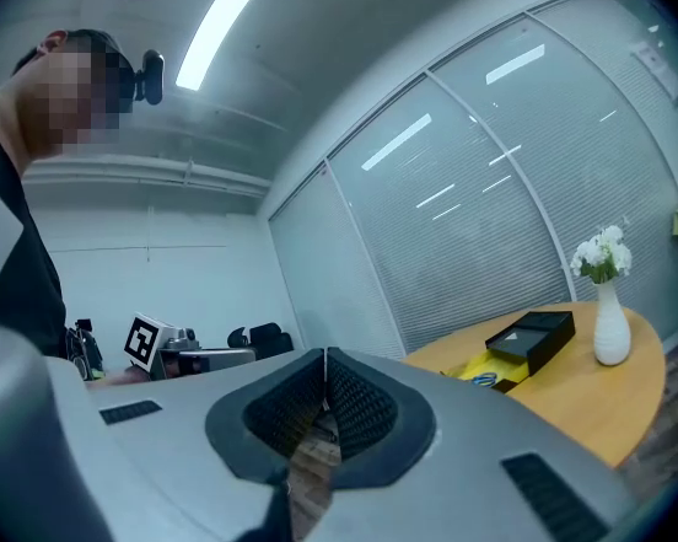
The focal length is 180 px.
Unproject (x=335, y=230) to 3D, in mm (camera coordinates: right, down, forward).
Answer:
(-24, -342, 1539)

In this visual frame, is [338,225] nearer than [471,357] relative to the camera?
No

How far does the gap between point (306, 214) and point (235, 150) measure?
1470mm

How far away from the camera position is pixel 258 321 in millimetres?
1858

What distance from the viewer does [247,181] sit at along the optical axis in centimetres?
185.0

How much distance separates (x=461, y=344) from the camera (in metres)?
0.79

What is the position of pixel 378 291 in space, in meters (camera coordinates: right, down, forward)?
(0.293, 0.154, 1.352)

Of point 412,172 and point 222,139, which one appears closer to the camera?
point 412,172

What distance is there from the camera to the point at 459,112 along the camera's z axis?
0.83 meters

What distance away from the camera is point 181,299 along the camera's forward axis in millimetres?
1405

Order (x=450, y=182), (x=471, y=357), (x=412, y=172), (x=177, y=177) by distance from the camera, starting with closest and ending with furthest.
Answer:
(x=471, y=357)
(x=450, y=182)
(x=412, y=172)
(x=177, y=177)

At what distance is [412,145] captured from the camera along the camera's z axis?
3.516 ft

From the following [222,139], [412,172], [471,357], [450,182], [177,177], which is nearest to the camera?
[471,357]

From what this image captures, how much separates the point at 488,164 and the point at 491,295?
747mm

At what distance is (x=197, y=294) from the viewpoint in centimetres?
152.7

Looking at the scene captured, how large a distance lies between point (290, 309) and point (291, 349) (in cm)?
44.3

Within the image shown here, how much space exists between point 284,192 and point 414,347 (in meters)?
1.93

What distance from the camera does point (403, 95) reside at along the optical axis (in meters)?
1.02

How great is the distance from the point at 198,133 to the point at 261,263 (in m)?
1.77

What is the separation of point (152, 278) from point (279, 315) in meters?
1.37

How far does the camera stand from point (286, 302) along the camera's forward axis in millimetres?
2017

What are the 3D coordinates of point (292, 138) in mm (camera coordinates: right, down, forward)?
(-498, -1478, 1737)
